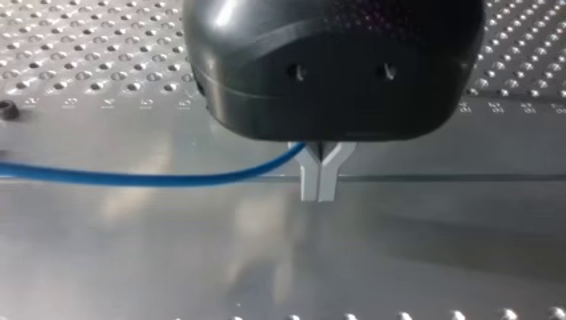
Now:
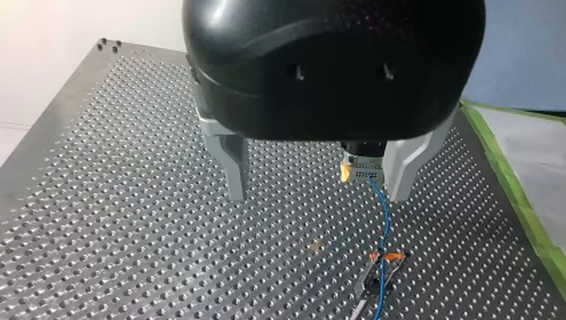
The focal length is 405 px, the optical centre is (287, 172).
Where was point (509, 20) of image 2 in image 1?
out of view
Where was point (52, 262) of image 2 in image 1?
out of view
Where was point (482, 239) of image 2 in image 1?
out of view
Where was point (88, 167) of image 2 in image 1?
out of view
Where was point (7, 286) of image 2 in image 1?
out of view
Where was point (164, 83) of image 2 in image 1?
out of view
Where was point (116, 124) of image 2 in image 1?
out of view
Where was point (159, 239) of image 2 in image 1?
out of view
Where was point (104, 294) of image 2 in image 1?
out of view
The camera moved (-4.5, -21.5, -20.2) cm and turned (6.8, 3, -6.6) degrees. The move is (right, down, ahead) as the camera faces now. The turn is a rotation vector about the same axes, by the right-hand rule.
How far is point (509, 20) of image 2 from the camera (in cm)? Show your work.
Match in image 1: out of view, so can't triangulate
Depth by eye ≈ 92.7 cm
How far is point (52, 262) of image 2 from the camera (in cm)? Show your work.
Match in image 1: out of view, so can't triangulate
Depth by eye ≈ 46.6 cm
